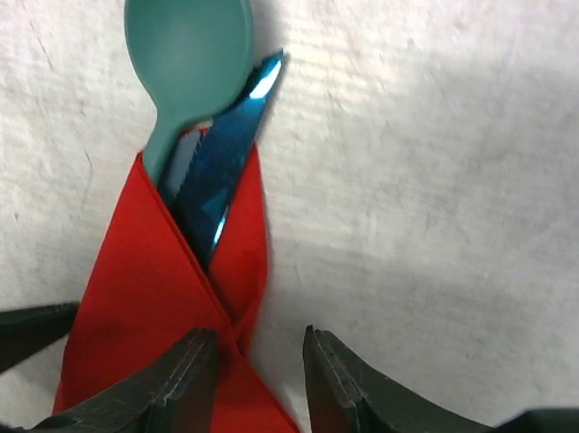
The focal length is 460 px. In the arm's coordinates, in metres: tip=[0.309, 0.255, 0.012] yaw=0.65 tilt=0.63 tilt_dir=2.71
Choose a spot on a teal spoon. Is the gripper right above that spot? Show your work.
Teal spoon: pixel (190, 46)
Where the gripper would land: (257, 326)
Gap right in the picture ≈ -0.019 m
Gap up in the picture ≈ 0.086 m
Picture right, in the arm's axes = (cos(yaw), sin(yaw)) = (cos(0.65), sin(0.65)) = (0.796, 0.605)
Picture up, in the arm's axes = (-sin(yaw), cos(yaw)) = (-0.605, 0.796)
Move = gap right · picture right + gap up · picture up = -0.019 · (0.796, 0.605) + 0.086 · (-0.605, 0.796) = (-0.067, 0.057) m
Goal = tip + move = (0.309, 0.255) + (-0.067, 0.057) = (0.242, 0.312) m
Length of the move = √((-0.067)² + 0.057²) = 0.088 m
Lined up (within 0.02 m)? 0.088 ≥ 0.02, so no
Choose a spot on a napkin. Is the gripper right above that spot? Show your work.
Napkin: pixel (149, 293)
Where the gripper would land: (257, 326)
Gap right in the picture ≈ -0.036 m
Gap up in the picture ≈ 0.010 m
Picture right, in the arm's axes = (cos(yaw), sin(yaw)) = (cos(0.65), sin(0.65)) = (0.796, 0.605)
Picture up, in the arm's axes = (-sin(yaw), cos(yaw)) = (-0.605, 0.796)
Move = gap right · picture right + gap up · picture up = -0.036 · (0.796, 0.605) + 0.010 · (-0.605, 0.796) = (-0.035, -0.014) m
Goal = tip + move = (0.309, 0.255) + (-0.035, -0.014) = (0.274, 0.241) m
Length of the move = √((-0.035)² + (-0.014)²) = 0.038 m
Lined up (within 0.02 m)? 0.038 ≥ 0.02, so no
